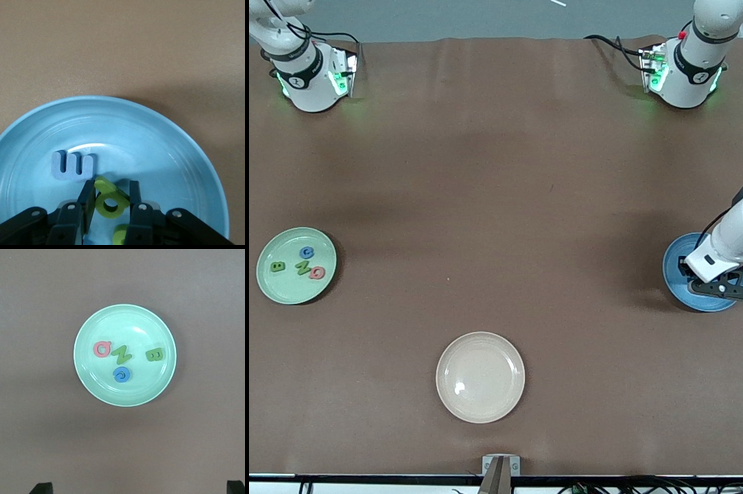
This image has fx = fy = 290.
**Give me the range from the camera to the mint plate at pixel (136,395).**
58.9cm

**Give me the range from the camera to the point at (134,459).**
62.6cm

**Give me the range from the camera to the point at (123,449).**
62.6cm

